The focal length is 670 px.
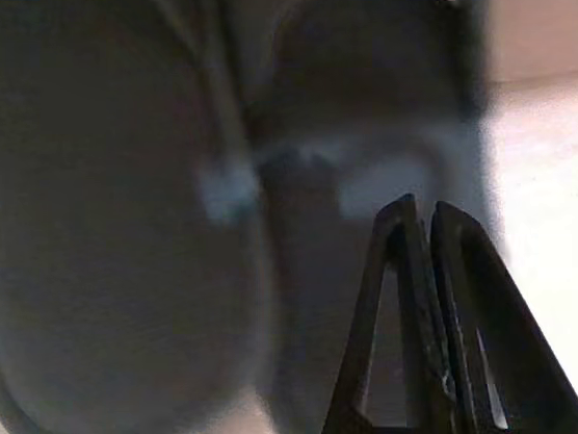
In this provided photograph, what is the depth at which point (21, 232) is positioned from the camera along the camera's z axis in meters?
0.180

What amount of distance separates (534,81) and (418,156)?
0.062m

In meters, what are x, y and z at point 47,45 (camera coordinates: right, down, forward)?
(-0.062, -0.044, 0.185)

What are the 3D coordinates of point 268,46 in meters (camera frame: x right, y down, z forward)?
(-0.005, -0.048, 0.195)

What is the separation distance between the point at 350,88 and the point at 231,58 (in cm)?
3.6

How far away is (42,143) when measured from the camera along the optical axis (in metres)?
0.183

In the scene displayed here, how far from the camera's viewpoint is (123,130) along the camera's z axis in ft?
0.615

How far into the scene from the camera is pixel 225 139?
0.641ft

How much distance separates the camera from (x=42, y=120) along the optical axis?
0.602 feet

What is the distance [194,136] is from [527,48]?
0.124 metres

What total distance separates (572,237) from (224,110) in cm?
13.3

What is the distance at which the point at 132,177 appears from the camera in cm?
18.6

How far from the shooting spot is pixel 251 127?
198mm

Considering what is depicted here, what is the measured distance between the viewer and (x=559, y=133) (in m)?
0.235

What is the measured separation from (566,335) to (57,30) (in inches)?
7.47

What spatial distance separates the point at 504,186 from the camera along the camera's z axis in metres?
0.229

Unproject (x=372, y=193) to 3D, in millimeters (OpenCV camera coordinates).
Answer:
(26, -7, 201)
